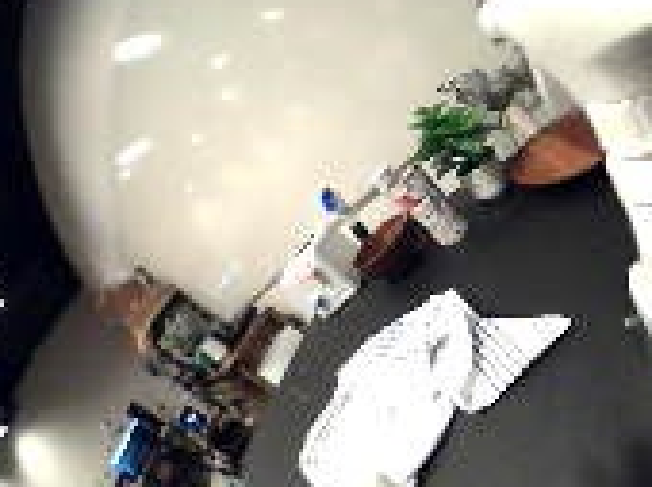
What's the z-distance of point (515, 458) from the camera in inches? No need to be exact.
Looking through the camera, point (515, 458) is about 7 in away.
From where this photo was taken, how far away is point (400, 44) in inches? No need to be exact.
Point (400, 44) sits 26 in from the camera.
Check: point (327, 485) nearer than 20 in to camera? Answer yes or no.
Yes
